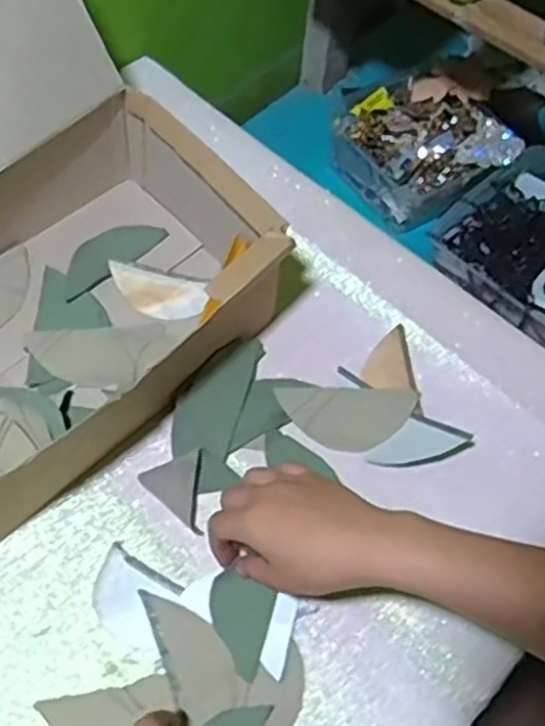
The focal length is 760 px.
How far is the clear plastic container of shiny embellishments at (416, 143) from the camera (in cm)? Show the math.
Endpoints: (356, 91), (461, 195)
Actual span ≈ 16.4 cm
Span in the image = √((461 - 356)² + (195 - 91)²) = 148 px
Distance = focal length · actual span / span in the image = 760 · 16.4 / 148 = 84.2 cm
